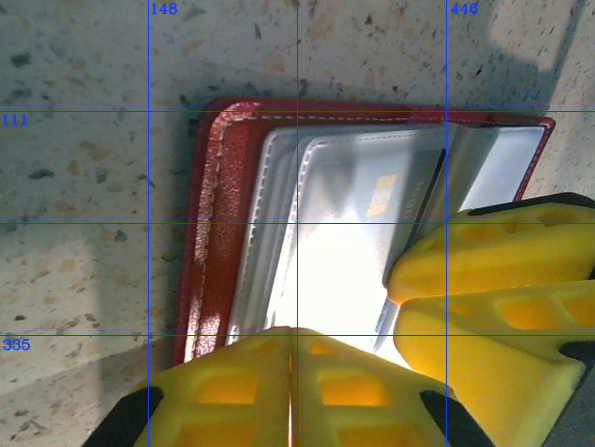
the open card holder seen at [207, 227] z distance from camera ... 73 millimeters.
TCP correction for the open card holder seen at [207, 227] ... Left 15 millimeters; up 36 millimeters.
